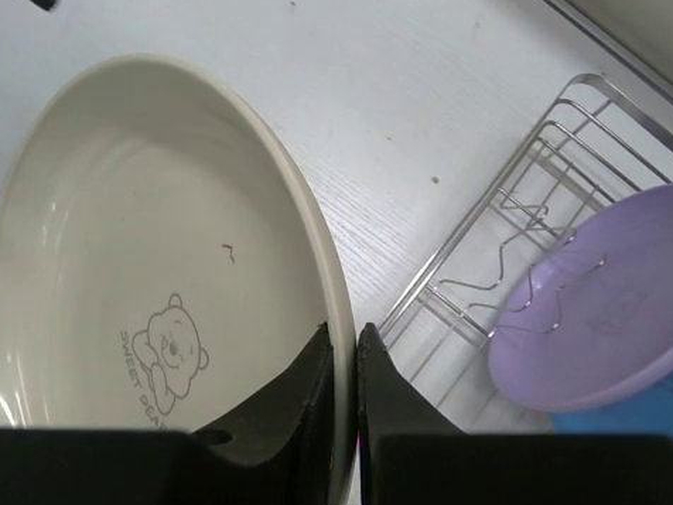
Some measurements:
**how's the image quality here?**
it's a bit soft and grainy, but bright enough to make things out.

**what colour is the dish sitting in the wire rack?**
light purple

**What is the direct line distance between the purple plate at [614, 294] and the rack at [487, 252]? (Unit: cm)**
roughly 12.3 cm

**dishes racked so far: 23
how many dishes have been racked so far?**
23 dishes

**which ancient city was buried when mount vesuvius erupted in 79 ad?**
pompeii was buried by that eruption, along with nearby herculaneum.

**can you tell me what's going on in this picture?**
a black gripper is holding a dish with a cartoon bear printed on it, next to a metal wire rack with another dish in it on a pale surface.

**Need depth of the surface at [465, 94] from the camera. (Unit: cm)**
50.9 cm, roughly.

